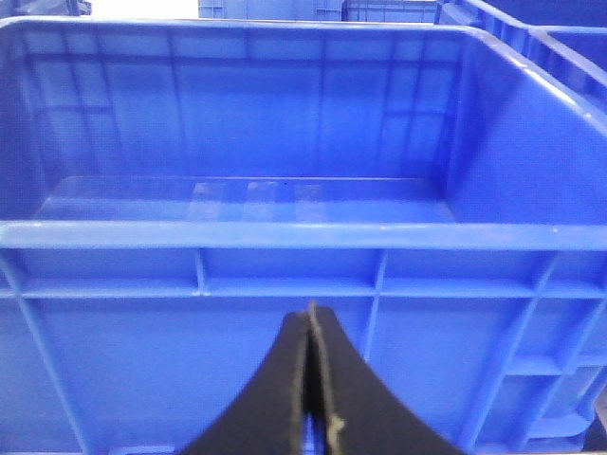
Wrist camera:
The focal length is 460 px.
The left/right displacement of the deep blue crate at (207, 175) relative to the tool tip is 98 mm left.
